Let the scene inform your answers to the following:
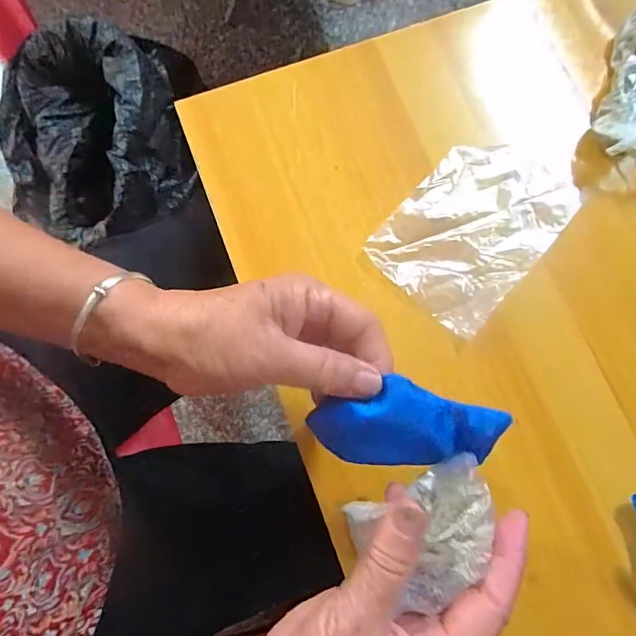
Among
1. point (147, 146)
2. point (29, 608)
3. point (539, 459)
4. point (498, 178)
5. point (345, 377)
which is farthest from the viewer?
point (147, 146)

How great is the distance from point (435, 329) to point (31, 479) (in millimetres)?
280

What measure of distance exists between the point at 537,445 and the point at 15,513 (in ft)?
1.086

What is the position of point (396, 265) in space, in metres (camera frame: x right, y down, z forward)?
(0.056, -0.038, 0.339)

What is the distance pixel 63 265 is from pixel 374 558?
21.3 centimetres

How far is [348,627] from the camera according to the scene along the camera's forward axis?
19.8 cm

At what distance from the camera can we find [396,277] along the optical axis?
33.7 cm

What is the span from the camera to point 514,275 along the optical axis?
13.21 inches

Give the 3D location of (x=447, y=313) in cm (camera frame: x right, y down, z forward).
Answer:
(9.1, -0.3, 33.2)

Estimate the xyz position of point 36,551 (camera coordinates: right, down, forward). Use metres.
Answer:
(-0.166, 0.137, 0.277)

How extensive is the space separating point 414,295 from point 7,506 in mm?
284

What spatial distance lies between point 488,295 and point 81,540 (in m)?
0.328

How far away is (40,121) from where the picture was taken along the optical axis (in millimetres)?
671

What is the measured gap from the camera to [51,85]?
0.675 metres

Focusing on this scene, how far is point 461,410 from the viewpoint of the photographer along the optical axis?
23.4cm

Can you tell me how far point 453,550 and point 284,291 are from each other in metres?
0.151

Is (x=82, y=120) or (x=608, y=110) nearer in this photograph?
(x=608, y=110)

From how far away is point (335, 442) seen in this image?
0.805 feet

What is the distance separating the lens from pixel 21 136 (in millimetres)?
692

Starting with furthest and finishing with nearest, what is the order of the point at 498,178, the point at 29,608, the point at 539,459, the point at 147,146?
the point at 147,146, the point at 498,178, the point at 539,459, the point at 29,608

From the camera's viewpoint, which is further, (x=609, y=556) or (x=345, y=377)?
(x=609, y=556)

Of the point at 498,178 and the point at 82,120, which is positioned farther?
the point at 82,120

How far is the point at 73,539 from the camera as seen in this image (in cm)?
31.8
